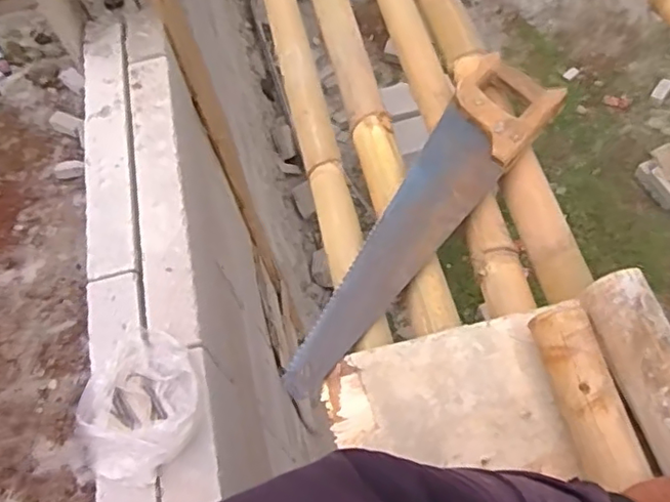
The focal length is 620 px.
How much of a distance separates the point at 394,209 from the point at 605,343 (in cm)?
28.3

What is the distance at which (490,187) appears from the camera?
0.747m

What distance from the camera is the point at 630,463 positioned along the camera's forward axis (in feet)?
1.738

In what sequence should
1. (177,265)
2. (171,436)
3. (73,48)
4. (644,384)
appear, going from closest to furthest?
(644,384)
(171,436)
(177,265)
(73,48)

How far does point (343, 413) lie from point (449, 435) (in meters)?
0.111

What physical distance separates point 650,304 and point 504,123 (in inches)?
11.74

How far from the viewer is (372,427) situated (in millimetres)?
631

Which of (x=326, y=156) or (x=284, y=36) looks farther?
(x=284, y=36)

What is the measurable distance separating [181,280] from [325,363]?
12.92 inches

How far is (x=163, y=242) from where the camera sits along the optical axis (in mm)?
951

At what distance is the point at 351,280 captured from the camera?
71.4 centimetres

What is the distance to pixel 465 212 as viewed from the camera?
0.737m

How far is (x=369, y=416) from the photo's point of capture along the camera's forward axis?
25.11 inches

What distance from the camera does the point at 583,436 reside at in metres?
0.561

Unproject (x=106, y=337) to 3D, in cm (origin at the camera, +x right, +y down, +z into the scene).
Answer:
(-32.4, 12.2, 87.1)

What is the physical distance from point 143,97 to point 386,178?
0.557 m

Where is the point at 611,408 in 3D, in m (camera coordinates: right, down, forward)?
(0.251, 0.143, 0.559)

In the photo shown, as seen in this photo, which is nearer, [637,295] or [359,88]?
[637,295]

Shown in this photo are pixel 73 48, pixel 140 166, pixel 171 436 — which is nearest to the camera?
pixel 171 436

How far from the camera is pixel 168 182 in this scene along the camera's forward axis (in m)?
1.015

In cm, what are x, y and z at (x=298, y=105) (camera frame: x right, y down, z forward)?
(-5.2, -21.0, 88.5)

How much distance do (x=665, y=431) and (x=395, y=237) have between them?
0.337 metres

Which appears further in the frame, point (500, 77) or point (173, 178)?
point (173, 178)
